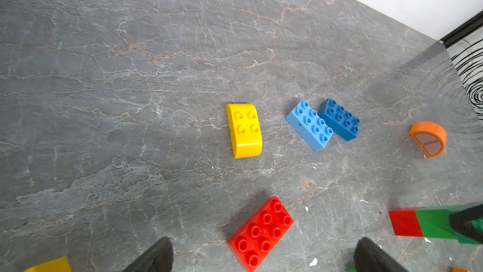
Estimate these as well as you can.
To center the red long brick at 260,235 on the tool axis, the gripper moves 5 millimeters left and 76 millimeters down.
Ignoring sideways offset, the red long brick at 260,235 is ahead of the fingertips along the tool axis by 62 millimeters.
